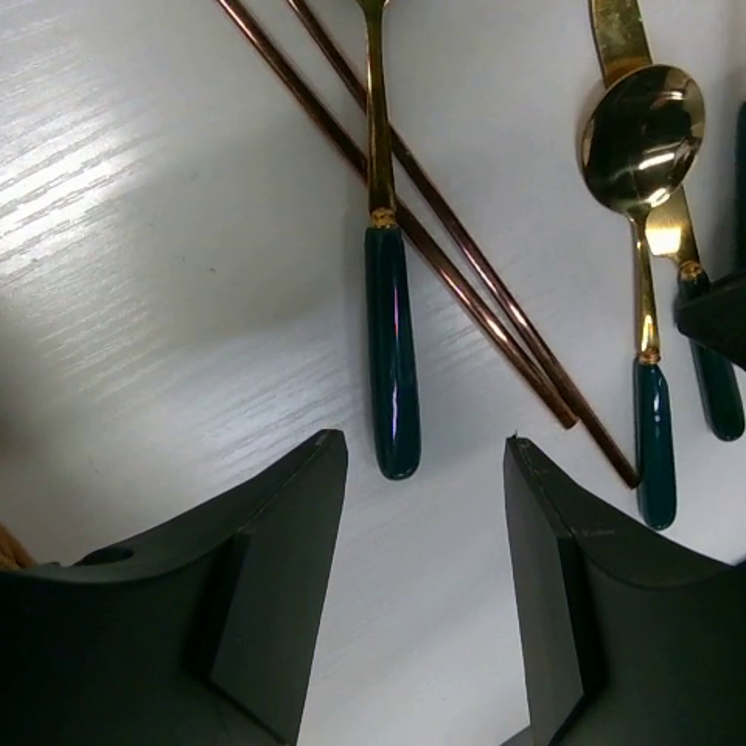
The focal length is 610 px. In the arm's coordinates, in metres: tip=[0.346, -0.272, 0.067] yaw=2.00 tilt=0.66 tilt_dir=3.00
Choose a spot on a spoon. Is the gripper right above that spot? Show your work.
Spoon: pixel (642, 135)
Spot straight below the gripper: (369, 386)
Gap right in the picture: about 0.084 m
Gap up in the picture: about 0.074 m
Picture right, in the arm's axes = (cos(yaw), sin(yaw)) = (cos(2.00), sin(2.00)) = (-0.416, 0.909)
Picture up, in the arm's axes = (-sin(yaw), cos(yaw)) = (-0.909, -0.416)
Move = gap right * picture right + gap up * picture up = 0.084 * (-0.416, 0.909) + 0.074 * (-0.909, -0.416) = (-0.102, 0.046) m
Target = tip + move = (0.346, -0.272) + (-0.102, 0.046) = (0.244, -0.226) m
Distance to move = sqrt((-0.102)^2 + 0.046^2) = 0.112 m
Lined up (within 0.02 m)? 0.112 >= 0.02, so no
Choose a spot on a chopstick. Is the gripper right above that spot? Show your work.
Chopstick: pixel (554, 384)
Spot straight below the gripper: (369, 386)
Gap right in the picture: about 0.071 m
Gap up in the picture: about -0.011 m
Picture right, in the arm's axes = (cos(yaw), sin(yaw)) = (cos(2.00), sin(2.00)) = (-0.416, 0.909)
Picture up, in the arm's axes = (-sin(yaw), cos(yaw)) = (-0.909, -0.416)
Move = gap right * picture right + gap up * picture up = 0.071 * (-0.416, 0.909) + (-0.011) * (-0.909, -0.416) = (-0.020, 0.069) m
Target = tip + move = (0.346, -0.272) + (-0.020, 0.069) = (0.326, -0.203) m
Distance to move = sqrt((-0.020)^2 + 0.069^2) = 0.072 m
Lined up (within 0.02 m)? 0.072 >= 0.02, so no
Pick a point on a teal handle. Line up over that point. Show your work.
Teal handle: pixel (390, 327)
Spot straight below the gripper: (369, 386)
Gap right in the picture: about 0.007 m
Gap up in the picture: about 0.019 m
Picture right, in the arm's axes = (cos(yaw), sin(yaw)) = (cos(2.00), sin(2.00)) = (-0.416, 0.909)
Picture up, in the arm's axes = (-sin(yaw), cos(yaw)) = (-0.909, -0.416)
Move = gap right * picture right + gap up * picture up = 0.007 * (-0.416, 0.909) + 0.019 * (-0.909, -0.416) = (-0.020, -0.002) m
Target = tip + move = (0.346, -0.272) + (-0.020, -0.002) = (0.326, -0.274) m
Distance to move = sqrt((-0.020)^2 + (-0.002)^2) = 0.02010 m
Lined up already (within 0.02 m)? 0.02010 >= 0.02, so no
